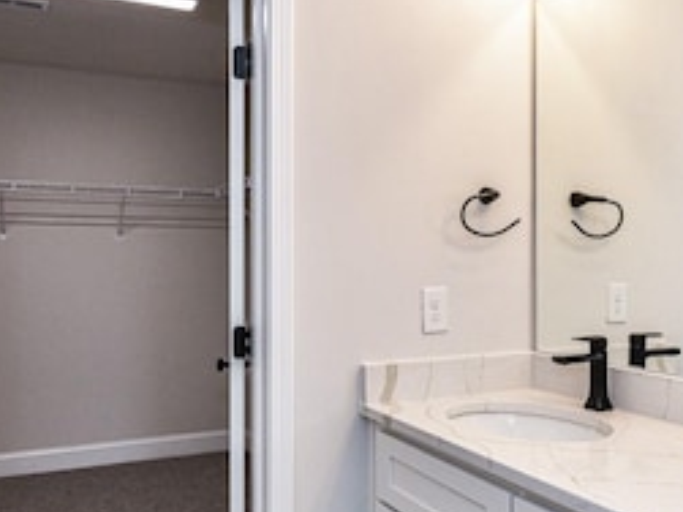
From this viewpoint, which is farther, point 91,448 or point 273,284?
point 91,448

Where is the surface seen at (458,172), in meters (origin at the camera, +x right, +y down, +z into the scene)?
(0.34, -0.24, 2.03)

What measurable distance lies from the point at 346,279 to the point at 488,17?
2.95ft

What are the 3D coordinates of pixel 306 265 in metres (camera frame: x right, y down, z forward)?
(-0.09, 0.03, 1.83)

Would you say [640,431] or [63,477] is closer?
[640,431]

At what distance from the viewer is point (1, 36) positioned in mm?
3712

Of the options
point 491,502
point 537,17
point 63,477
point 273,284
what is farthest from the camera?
point 63,477

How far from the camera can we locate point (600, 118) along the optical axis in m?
2.01

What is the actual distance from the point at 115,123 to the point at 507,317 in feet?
10.7

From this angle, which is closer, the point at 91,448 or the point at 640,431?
the point at 640,431

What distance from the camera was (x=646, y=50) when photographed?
6.19ft

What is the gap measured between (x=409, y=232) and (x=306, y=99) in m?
0.47

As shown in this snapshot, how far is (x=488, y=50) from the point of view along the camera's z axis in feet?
6.80

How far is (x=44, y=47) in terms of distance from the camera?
3904mm

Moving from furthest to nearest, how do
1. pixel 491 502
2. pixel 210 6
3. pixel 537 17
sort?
1. pixel 210 6
2. pixel 537 17
3. pixel 491 502

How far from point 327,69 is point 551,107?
2.32ft

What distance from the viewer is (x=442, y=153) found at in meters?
2.01

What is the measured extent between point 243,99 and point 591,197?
40.6 inches

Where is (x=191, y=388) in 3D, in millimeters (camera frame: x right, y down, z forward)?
(-1029, 907, 4758)

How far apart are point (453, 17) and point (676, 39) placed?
0.60 meters

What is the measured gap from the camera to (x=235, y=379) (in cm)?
189

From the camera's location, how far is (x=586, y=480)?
1.24 metres

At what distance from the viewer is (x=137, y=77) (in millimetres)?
4547
